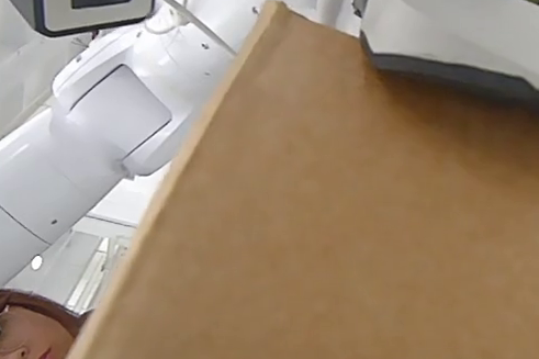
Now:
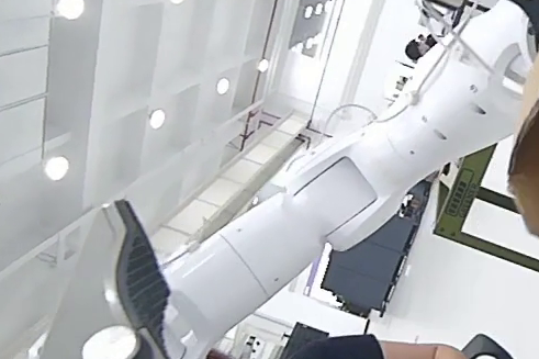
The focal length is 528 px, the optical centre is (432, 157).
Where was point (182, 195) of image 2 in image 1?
[26, 102]
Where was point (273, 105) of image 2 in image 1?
out of view
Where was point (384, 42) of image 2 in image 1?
out of view
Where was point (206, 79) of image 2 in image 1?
out of view
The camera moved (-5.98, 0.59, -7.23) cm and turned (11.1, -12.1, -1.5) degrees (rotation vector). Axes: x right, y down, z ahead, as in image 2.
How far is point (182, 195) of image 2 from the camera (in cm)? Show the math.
Match in image 1: (26, 102)
Lens distortion: too large to triangulate
Depth: about 607.0 cm
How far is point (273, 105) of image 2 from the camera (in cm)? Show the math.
Match in image 1: out of view, so can't triangulate
Depth: about 667.6 cm
